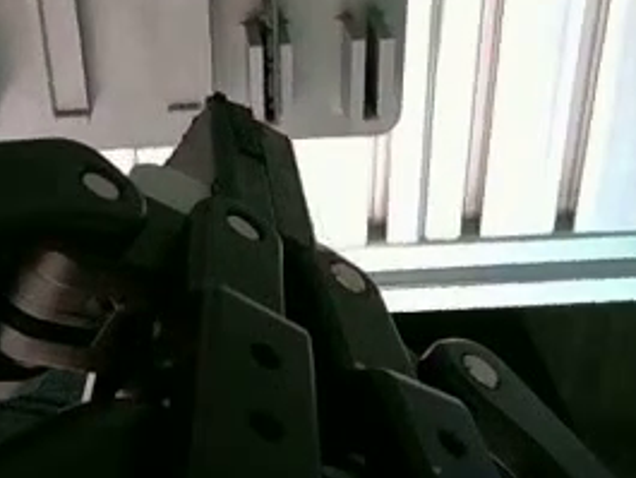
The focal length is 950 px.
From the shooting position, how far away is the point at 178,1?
0.332 meters

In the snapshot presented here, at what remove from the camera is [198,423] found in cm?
8.3

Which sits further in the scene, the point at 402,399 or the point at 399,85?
the point at 399,85

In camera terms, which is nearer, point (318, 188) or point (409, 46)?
point (409, 46)

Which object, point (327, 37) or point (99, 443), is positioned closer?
point (99, 443)

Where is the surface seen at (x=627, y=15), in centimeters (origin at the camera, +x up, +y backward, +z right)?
(8.4, -37.6, 11.4)

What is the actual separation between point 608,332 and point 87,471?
1.405m

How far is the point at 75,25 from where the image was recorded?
335mm

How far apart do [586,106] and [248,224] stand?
0.294 m

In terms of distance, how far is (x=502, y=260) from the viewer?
1.409 feet

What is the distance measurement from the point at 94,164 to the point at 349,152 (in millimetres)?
279

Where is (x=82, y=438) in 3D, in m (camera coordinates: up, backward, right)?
(-0.018, -0.084, -0.021)

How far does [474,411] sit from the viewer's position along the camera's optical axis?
0.122 metres

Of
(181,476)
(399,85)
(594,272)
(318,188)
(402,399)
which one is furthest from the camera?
(594,272)

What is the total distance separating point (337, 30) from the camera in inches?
14.07

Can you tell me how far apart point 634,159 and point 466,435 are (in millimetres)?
330

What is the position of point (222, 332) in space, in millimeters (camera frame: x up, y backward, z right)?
(-10, -97, -10)

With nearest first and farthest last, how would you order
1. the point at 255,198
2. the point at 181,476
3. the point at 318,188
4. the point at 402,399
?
the point at 181,476
the point at 402,399
the point at 255,198
the point at 318,188

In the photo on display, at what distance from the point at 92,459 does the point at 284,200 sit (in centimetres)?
7.1

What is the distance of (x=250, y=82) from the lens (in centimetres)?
34.9

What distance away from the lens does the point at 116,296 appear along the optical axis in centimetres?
11.2

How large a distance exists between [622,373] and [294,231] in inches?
55.12

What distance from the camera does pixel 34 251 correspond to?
0.342 feet
